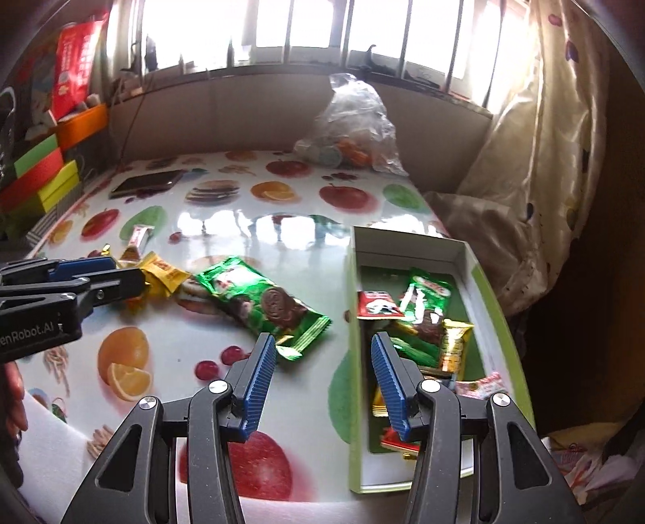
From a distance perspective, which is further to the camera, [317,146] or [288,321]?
[317,146]

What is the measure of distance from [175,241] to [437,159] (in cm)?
65.2

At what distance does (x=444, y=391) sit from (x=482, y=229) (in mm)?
566

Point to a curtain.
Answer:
(536,161)

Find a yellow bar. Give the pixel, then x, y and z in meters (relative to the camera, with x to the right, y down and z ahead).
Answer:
[163,274], at (-0.156, 0.000, 0.210)

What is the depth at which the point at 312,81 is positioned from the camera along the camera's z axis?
0.453 metres

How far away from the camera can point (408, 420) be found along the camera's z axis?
0.213 feet

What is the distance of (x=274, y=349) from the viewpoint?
11.3 cm

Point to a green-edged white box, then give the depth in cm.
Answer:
(355, 343), 16.9 cm

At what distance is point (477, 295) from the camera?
0.232 metres

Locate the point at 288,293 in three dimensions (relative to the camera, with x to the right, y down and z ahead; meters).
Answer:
(-0.029, 0.017, 0.216)

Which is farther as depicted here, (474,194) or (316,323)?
(474,194)

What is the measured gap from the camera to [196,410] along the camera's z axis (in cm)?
6.2

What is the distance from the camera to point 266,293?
213 mm

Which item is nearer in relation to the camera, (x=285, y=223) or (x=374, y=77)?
(x=285, y=223)

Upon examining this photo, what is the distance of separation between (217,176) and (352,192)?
0.832 ft

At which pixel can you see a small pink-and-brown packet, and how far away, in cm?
(137, 242), 24.7 cm

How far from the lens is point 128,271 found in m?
0.116

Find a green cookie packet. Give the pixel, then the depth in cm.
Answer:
(262, 300), 20.8 cm

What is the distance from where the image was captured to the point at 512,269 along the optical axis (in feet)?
1.517

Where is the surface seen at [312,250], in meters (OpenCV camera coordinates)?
(-0.011, -0.027, 0.285)

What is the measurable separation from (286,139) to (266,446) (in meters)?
0.605
